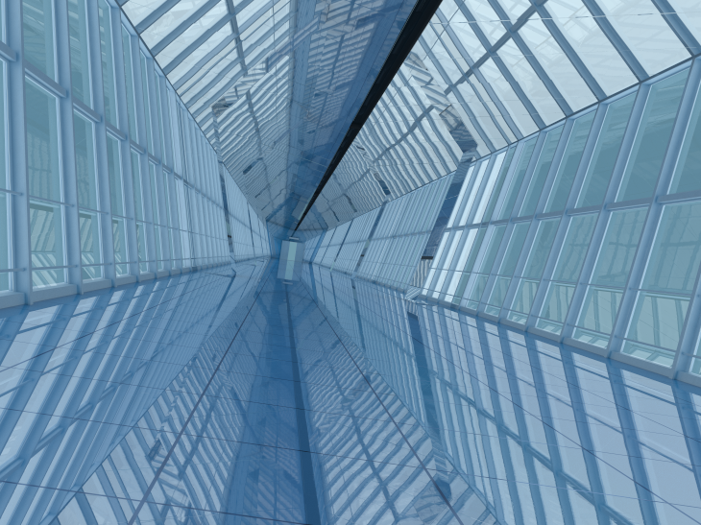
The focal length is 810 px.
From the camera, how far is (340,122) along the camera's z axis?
59.1 feet

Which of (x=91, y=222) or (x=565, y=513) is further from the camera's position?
(x=91, y=222)

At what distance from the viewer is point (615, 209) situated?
560 inches

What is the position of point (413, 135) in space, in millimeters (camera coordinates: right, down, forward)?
(1544, -2944, 20038)

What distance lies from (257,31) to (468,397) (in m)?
7.79

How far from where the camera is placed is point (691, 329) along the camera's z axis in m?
10.5

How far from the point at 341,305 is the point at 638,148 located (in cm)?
2236

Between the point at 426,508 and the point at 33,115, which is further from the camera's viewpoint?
the point at 33,115

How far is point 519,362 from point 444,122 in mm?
9363

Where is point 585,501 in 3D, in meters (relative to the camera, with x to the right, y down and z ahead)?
(0.91, 0.87, 3.71)

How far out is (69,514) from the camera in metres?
2.57

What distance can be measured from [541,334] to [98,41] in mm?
9105

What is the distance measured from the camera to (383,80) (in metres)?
13.5

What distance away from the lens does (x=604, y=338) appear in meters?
30.9

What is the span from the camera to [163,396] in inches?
177

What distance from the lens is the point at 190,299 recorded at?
1158cm

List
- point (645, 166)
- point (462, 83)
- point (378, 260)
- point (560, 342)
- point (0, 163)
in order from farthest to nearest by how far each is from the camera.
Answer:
point (378, 260), point (645, 166), point (0, 163), point (560, 342), point (462, 83)

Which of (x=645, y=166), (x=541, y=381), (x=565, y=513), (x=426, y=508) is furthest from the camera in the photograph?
(x=645, y=166)

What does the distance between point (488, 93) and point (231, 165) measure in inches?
1053

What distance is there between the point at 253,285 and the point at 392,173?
12.7 m

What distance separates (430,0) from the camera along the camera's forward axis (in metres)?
8.96

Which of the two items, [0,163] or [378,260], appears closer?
[0,163]

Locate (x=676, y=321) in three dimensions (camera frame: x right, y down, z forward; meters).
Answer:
(11.62, 1.86, 31.90)
